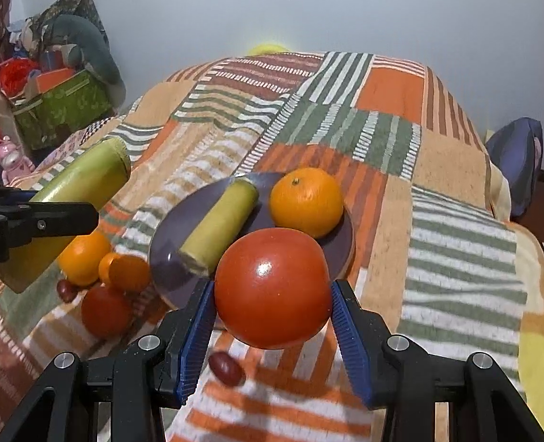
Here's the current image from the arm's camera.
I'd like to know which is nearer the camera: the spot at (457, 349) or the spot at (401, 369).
spot at (401, 369)
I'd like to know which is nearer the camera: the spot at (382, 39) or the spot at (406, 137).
spot at (406, 137)
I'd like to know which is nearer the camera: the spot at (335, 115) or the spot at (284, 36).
spot at (335, 115)
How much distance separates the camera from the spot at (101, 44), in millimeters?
1160
